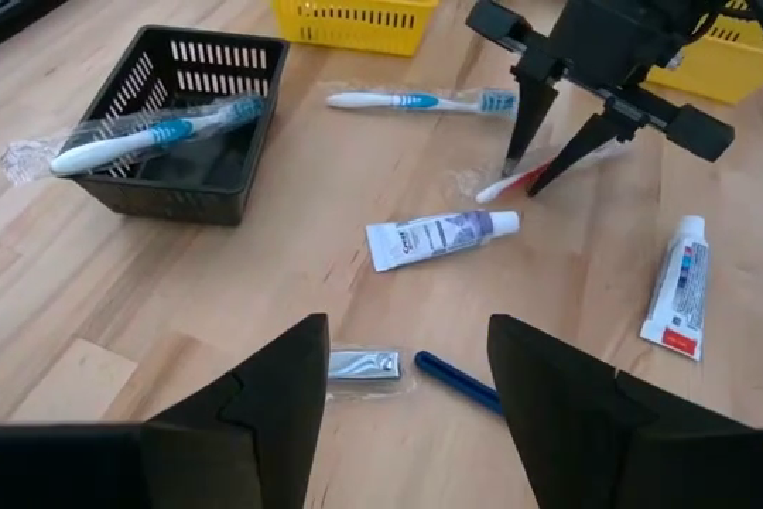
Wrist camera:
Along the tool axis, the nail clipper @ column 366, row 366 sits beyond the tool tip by 4.6 inches.
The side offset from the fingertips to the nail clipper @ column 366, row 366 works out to 0.5 inches to the left.
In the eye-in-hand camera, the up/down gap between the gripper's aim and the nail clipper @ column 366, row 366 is 3.3 inches down.
